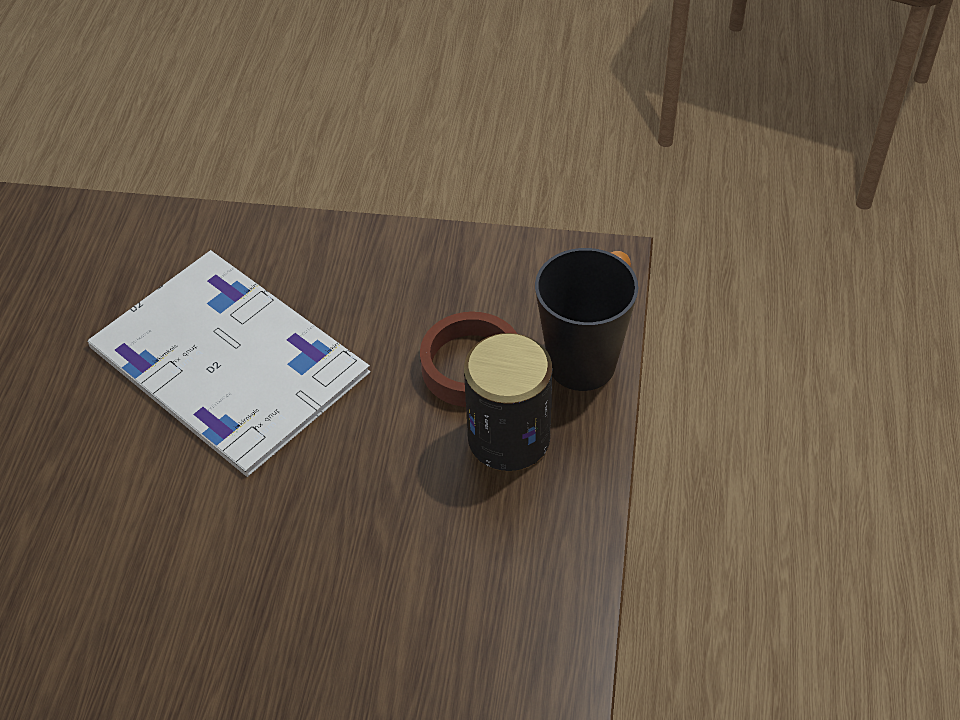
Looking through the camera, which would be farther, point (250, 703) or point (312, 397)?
point (312, 397)

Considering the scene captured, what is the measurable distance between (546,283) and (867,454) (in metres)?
1.001

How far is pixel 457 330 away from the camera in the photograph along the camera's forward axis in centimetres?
122.9

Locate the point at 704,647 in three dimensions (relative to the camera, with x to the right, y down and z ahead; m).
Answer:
(0.311, 0.398, 1.783)

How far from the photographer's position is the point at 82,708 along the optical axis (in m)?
1.013

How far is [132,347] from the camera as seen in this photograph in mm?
1227

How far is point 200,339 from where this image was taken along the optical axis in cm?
123.1

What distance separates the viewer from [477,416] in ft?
3.576

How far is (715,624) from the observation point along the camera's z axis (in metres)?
1.804

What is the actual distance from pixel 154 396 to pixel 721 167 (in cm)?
145.0

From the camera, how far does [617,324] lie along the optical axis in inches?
43.77

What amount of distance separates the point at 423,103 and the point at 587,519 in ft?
5.078

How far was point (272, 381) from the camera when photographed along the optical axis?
1.197m

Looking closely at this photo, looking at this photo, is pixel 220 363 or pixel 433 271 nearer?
pixel 220 363

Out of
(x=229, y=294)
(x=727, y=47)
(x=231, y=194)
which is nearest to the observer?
(x=229, y=294)

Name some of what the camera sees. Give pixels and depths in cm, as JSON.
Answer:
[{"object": "book", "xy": [229, 361], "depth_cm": 121.3}]

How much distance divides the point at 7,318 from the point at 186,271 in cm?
17.9

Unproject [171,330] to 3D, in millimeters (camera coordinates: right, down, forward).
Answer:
(-297, -28, 1239)
